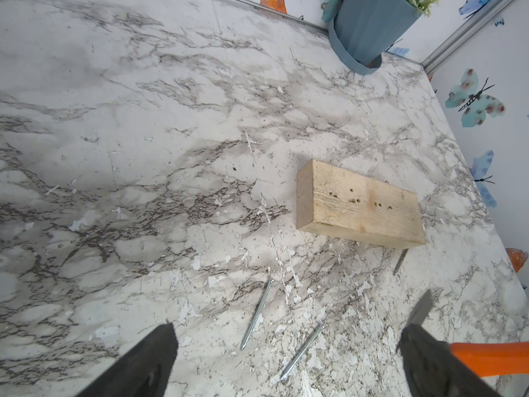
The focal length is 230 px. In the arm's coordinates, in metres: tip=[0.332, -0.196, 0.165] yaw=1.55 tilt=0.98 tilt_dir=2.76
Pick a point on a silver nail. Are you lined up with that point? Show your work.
Silver nail: pixel (261, 304)
Going straight down, the gripper lands at: (209, 322)
Error right in the picture: about 0.051 m
Error up in the picture: about 0.016 m
Picture right, in the arm's axes = (cos(yaw), sin(yaw)) = (cos(1.55), sin(1.55)) = (0.021, 1.000)
Picture up, in the arm's axes = (-sin(yaw), cos(yaw)) = (-1.000, 0.021)
Move = error right * picture right + error up * picture up = 0.051 * (0.021, 1.000) + 0.016 * (-1.000, 0.021) = (-0.015, 0.051) m
New position = tip + move = (0.332, -0.196) + (-0.015, 0.051) = (0.317, -0.145) m
Length of the move = sqrt((-0.015)^2 + 0.051^2) = 0.053 m
Lined up (within 0.02 m)? 0.053 >= 0.02, so no
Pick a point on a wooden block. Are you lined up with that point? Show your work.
Wooden block: pixel (348, 205)
Going straight down, the gripper lands at: (209, 322)
Error right in the picture: about 0.146 m
Error up in the picture: about 0.124 m
Picture right, in the arm's axes = (cos(yaw), sin(yaw)) = (cos(1.55), sin(1.55)) = (0.021, 1.000)
Picture up, in the arm's axes = (-sin(yaw), cos(yaw)) = (-1.000, 0.021)
Move = error right * picture right + error up * picture up = 0.146 * (0.021, 1.000) + 0.124 * (-1.000, 0.021) = (-0.121, 0.149) m
New position = tip + move = (0.332, -0.196) + (-0.121, 0.149) = (0.211, -0.047) m
Length of the move = sqrt((-0.121)^2 + 0.149^2) = 0.192 m
Lined up (within 0.02 m)? 0.192 >= 0.02, so no
